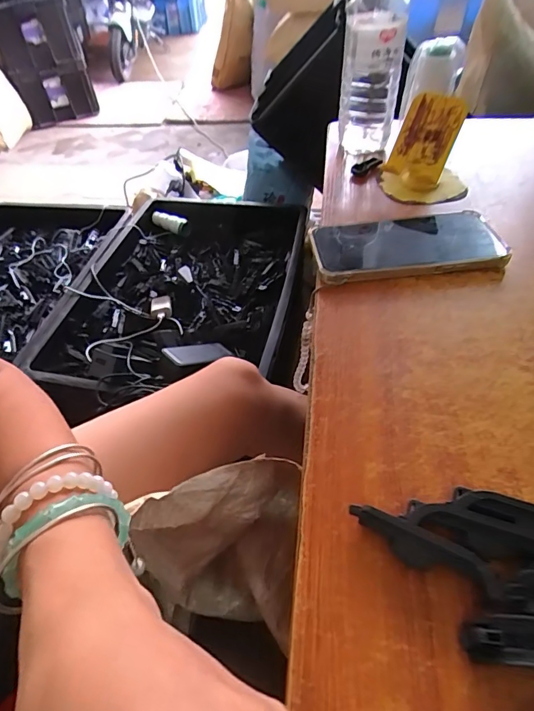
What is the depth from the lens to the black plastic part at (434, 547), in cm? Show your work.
Edges: (349, 512), (501, 588)
Real size parallel to the image plane ~ 8.7 cm
Apparent size = sqrt((501 - 349)**2 + (588 - 512)**2) = 170 px
Focal length ~ 450 px
Distance from the camera = focal length * real size / apparent size = 450 * 8.7 / 170 = 23.0 cm
